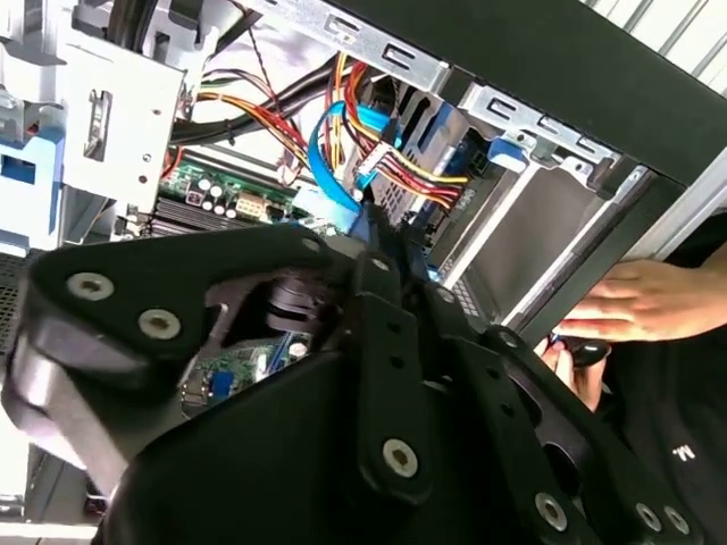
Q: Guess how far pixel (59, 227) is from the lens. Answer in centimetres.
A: Close to 19.3 cm.
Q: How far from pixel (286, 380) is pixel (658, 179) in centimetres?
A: It's about 20.1 cm.
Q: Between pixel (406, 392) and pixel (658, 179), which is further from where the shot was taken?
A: Pixel (658, 179) sits farther back.
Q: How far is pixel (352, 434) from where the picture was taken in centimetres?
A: About 6.7 cm from the camera.
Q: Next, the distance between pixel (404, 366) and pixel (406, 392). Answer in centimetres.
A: Roughly 0.7 cm in a straight line.
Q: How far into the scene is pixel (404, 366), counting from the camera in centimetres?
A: 8.3 cm, roughly.
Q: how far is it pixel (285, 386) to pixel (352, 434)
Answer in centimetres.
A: Best guess: 1.6 cm.
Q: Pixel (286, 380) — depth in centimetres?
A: 7.8 cm from the camera.
